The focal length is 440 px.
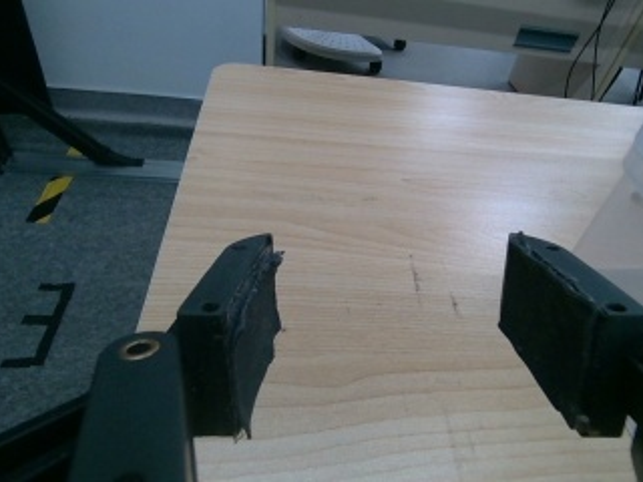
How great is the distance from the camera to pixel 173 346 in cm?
6.8

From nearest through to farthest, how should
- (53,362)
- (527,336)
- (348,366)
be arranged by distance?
(527,336), (348,366), (53,362)

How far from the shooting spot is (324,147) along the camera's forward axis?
0.350 m

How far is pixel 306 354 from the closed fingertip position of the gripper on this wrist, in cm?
11.8

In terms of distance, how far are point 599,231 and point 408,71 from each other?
71.95 inches

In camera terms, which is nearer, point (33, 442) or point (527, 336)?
point (33, 442)

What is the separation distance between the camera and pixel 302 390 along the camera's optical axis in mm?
203

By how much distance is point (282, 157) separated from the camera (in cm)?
33.4

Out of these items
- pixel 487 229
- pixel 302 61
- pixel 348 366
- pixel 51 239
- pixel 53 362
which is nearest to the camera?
pixel 348 366

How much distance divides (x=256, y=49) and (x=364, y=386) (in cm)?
128.1

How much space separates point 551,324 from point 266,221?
21.6 cm

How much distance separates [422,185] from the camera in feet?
1.078

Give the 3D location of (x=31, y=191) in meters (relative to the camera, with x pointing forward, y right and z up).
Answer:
(1.126, -0.731, 0.125)

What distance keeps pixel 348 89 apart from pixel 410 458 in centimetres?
34.4

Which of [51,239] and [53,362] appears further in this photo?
[51,239]

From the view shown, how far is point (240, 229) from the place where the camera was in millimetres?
273

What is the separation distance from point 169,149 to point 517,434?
4.275 feet

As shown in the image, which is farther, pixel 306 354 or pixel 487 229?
pixel 487 229

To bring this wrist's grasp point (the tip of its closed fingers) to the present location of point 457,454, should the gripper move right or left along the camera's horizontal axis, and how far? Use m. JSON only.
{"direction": "right", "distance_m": 0.044}

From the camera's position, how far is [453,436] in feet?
0.637

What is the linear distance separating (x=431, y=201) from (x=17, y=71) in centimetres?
116.8

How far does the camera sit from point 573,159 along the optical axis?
39.0cm

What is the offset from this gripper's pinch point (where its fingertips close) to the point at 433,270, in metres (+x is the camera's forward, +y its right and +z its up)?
(0.155, 0.053, -0.012)

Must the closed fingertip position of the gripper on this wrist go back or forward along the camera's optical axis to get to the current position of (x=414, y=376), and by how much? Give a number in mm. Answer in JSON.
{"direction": "forward", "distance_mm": 102}

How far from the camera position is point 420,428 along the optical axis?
19.5 cm

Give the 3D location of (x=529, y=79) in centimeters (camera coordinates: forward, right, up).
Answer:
(181.0, 89.2, 69.4)

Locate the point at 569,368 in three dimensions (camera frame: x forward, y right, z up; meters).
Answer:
(0.076, 0.045, -0.023)
